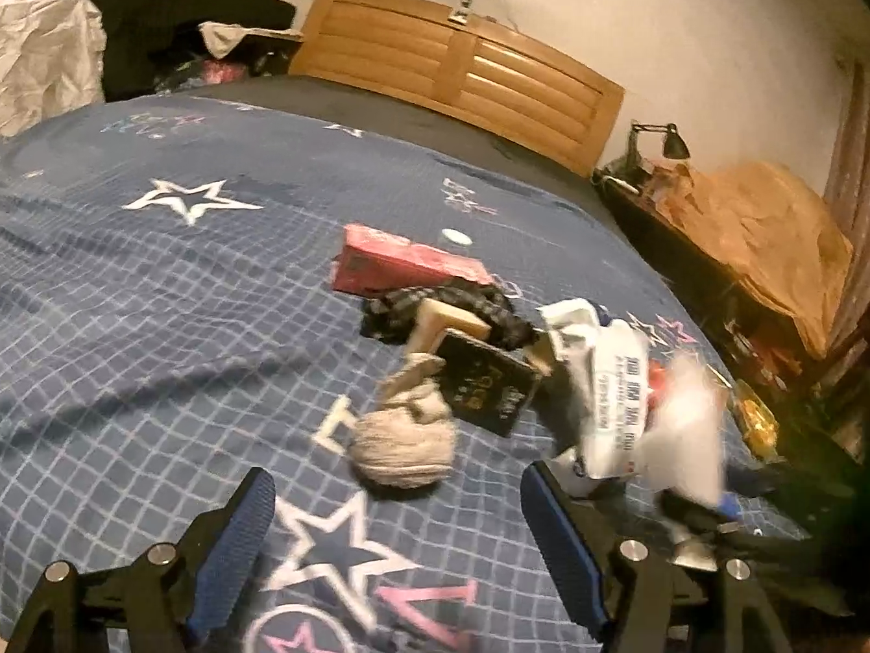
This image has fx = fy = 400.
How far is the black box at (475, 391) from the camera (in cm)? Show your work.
Physical size ≈ 4.7 cm
Edges: (462, 420), (496, 348)
Apparent size = √((496 − 462)² + (420 − 348)²) = 80 px
Depth = focal length × physical size ÷ apparent size = 400 × 4.7 ÷ 80 = 23.5 cm
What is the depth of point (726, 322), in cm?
114.6
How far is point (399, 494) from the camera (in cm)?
18.2
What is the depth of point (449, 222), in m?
0.50
